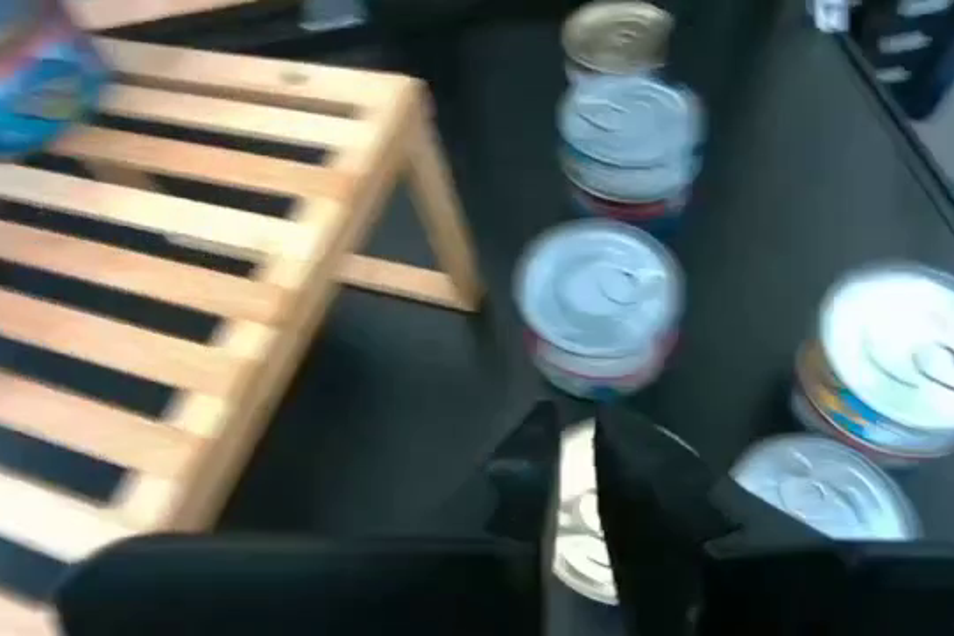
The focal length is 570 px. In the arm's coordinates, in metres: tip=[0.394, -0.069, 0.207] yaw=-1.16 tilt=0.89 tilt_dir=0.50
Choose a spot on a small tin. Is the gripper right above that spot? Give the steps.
Small tin: at (599, 280)
Going straight down, the gripper lands at: (596, 568)
Gap right in the picture ≈ 0.011 m
Gap up in the picture ≈ 0.137 m
Picture right, in the arm's axes = (cos(yaw), sin(yaw)) = (cos(-1.16), sin(-1.16)) = (0.399, -0.917)
Picture up, in the arm's axes = (-sin(yaw), cos(yaw)) = (0.917, 0.399)
Move = gap right × picture right + gap up × picture up = 0.011 × (0.399, -0.917) + 0.137 × (0.917, 0.399) = (0.130, 0.045) m
New position = tip + move = (0.394, -0.069) + (0.130, 0.045) = (0.524, -0.024) m
Length of the move = √(0.130² + 0.045²) = 0.138 m
Lined up (within 0.02 m)? 0.138 ≥ 0.02, so no
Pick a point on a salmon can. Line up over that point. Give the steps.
Salmon can: at (914, 363)
Going straight down, the gripper lands at: (596, 568)
Gap right in the picture ≈ 0.149 m
Gap up in the picture ≈ 0.076 m
Picture right, in the arm's axes = (cos(yaw), sin(yaw)) = (cos(-1.16), sin(-1.16)) = (0.399, -0.917)
Picture up, in the arm's axes = (-sin(yaw), cos(yaw)) = (0.917, 0.399)
Move = gap right × picture right + gap up × picture up = 0.149 × (0.399, -0.917) + 0.076 × (0.917, 0.399) = (0.129, -0.106) m
New position = tip + move = (0.394, -0.069) + (0.129, -0.106) = (0.523, -0.175) m
Length of the move = √(0.129² + (-0.106)²) = 0.167 m
Lined up to begin with (within 0.02 m)? 0.167 ≥ 0.02, so no
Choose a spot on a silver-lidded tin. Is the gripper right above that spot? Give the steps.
Silver-lidded tin: at (615, 32)
Going straight down, the gripper lands at: (596, 568)
Gap right in the picture ≈ 0.038 m
Gap up in the picture ≈ 0.371 m
Picture right, in the arm's axes = (cos(yaw), sin(yaw)) = (cos(-1.16), sin(-1.16)) = (0.399, -0.917)
Picture up, in the arm's axes = (-sin(yaw), cos(yaw)) = (0.917, 0.399)
Move = gap right × picture right + gap up × picture up = 0.038 × (0.399, -0.917) + 0.371 × (0.917, 0.399) = (0.355, 0.113) m
New position = tip + move = (0.394, -0.069) + (0.355, 0.113) = (0.749, 0.044) m
Length of the move = √(0.355² + 0.113²) = 0.373 m
Lined up (within 0.02 m)? 0.373 ≥ 0.02, so no
